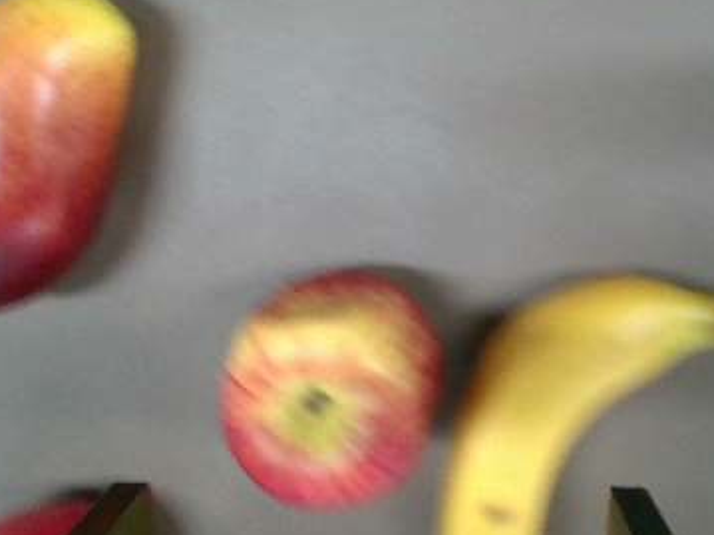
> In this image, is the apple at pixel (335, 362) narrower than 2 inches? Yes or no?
no
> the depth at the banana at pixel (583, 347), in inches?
approx. 9.8 inches
